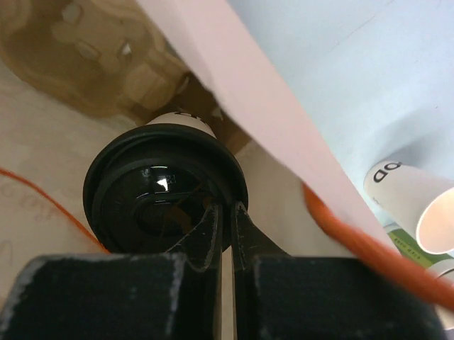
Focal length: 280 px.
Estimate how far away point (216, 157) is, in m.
0.143
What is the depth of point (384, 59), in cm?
32.7
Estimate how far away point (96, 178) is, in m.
0.142
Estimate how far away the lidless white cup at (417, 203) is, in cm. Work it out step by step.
True size ≈ 7.0 cm
Edges: (397, 223), (444, 178)
Size in pixels = √((444 - 397)² + (223 - 178)²) = 65 px
Distance from the camera = focal length · true size / size in pixels = 280 · 7.0 / 65 = 30.2 cm
